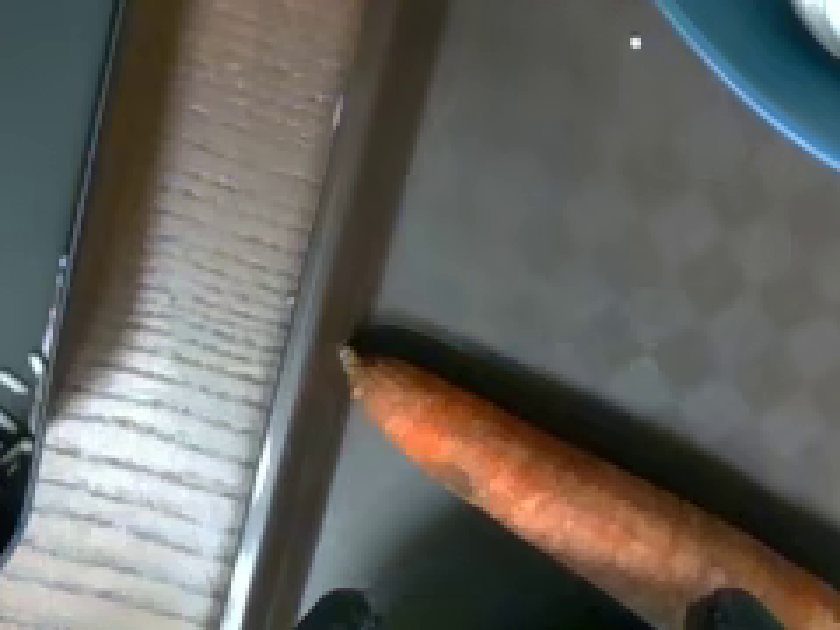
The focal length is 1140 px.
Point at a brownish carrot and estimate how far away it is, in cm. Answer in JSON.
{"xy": [638, 540], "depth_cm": 21.8}
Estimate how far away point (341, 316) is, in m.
0.221
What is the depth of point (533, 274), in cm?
22.5
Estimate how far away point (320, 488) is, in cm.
22.8
